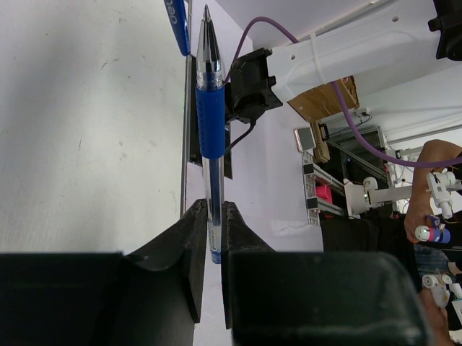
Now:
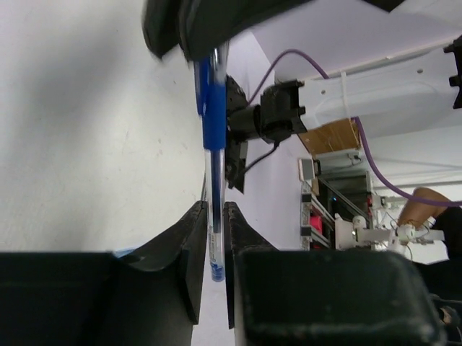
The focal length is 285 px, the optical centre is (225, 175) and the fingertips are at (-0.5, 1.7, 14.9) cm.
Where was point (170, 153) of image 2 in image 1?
[135, 154]
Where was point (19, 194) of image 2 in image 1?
out of view
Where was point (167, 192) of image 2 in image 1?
[139, 196]
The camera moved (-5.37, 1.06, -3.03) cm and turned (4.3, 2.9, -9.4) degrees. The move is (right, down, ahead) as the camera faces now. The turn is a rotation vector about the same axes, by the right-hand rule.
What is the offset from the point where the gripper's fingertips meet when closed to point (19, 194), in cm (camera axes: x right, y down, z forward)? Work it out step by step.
Match in image 1: out of view, so can't triangulate
Estimated depth ≈ 23.3 cm
Right of the camera ≈ -17.1 cm
Down from the camera ≈ 1.5 cm
Offset = (right, down, depth) − fingertips = (-17.1, 1.5, 23.3) − (-0.5, 1.7, 14.9) = (-16.6, -0.2, 8.4) cm
Between the fingers? no
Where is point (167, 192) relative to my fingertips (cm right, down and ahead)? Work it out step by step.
Match in image 1: (139, 196)
Lens distortion: small
Corrected for the turn = (139, 196) rotated by (-4.3, -2.9, 9.4) degrees = (118, 202)
Shift in x = 118 − 167 = -49 px
Pixels from centre = 118 − 225 = -107 px
Depth = (focal length × move right − pixels from centre × move ahead) / shift = (285 × (-5.37) − (-107) × (-3.03)) / (-49) = (-1530.45 − 324.21) / (-49) = -1854.66 / (-49) = 37.9 cm
Right of the camera = (x − centre x) × depth / focal length = (167 − 225) × 37.9 / 285 = -7.7 cm
Down from the camera = (y − centre y) × depth / focal length = (192 − 175) × 37.9 / 285 = 2.3 cm
Offset = (right, down, depth) − fingertips = (-7.7, 2.3, 37.9) − (-0.5, 1.7, 14.9) = (-7.2, 0.6, 23.0) cm
Between the fingers? no
